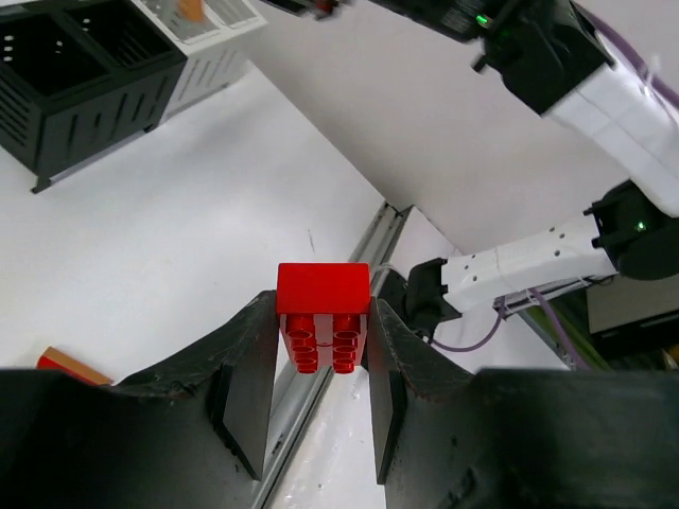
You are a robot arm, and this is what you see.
The camera's distance to point <198, 124> comes out to 62.3 cm.
From where the picture was taken, point <526, 174> is about 73.8 cm away.
Depth-wise, of point <619, 323> and point <148, 344>, the nearer is point <148, 344>.
Of the two, point <516, 264> and point <29, 244>, the one nearest the camera is point <29, 244>.
The camera is separated from point <76, 433> by 4.0 cm.
Point <148, 344> and point <29, 244> sit about 15.5 cm from each other.
